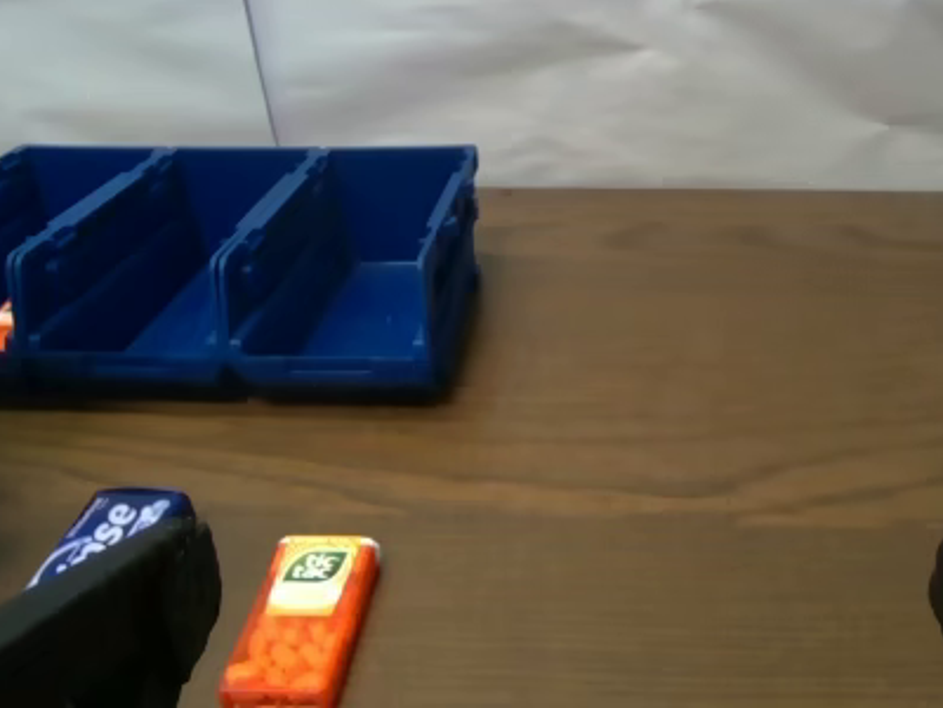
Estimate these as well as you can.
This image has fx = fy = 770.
Horizontally, is the orange box at column 291, row 659 on the left of the gripper? Write 1 for yes and 0 for no.
1
Which side of the blue tray at column 144, row 296 is the orange box at column 291, row 659 on in the image, left or right?
Right
Is it true that advancing the gripper 20 centimeters would make its fingertips undershoot the blue tray at column 144, row 296? Write 1 for yes and 0 for no.
1
Moving the orange box at column 291, row 659 so it sits at the blue tray at column 144, row 296: farther from the camera, or closer to the camera?
Farther
Which vertical direction in the frame gets the orange box at column 291, row 659 over to the blue tray at column 144, row 296?
Up
